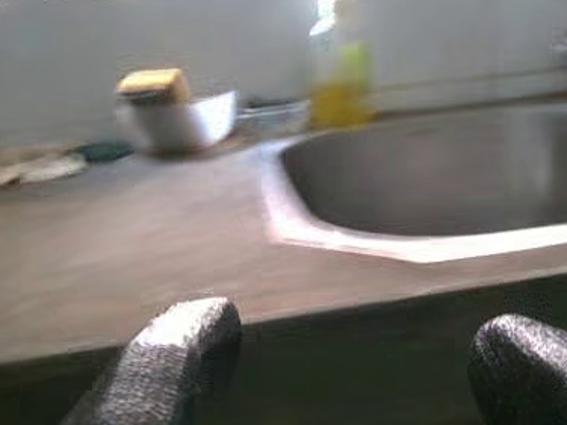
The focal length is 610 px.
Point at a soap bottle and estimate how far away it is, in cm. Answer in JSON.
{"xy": [337, 46], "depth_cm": 72.9}
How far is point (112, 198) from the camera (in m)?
0.528
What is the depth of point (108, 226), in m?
0.451
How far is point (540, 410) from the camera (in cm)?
7.9
